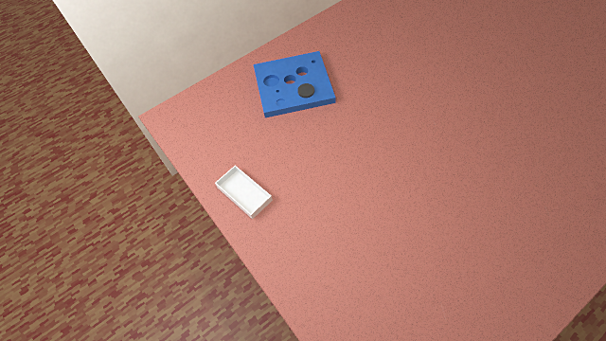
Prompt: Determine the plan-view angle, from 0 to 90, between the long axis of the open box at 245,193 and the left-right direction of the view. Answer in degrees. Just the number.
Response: 43

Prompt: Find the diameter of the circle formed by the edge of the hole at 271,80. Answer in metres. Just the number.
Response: 0.046

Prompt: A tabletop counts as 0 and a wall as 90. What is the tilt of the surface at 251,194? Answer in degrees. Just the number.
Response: 0

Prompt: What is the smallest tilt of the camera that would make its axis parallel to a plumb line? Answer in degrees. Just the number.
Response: 31

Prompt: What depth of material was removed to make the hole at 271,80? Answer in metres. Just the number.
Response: 0.012

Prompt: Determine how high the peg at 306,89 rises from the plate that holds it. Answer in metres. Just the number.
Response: 0.007

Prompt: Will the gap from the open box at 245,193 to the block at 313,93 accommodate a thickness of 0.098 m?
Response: Yes

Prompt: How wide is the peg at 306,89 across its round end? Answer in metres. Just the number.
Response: 0.047

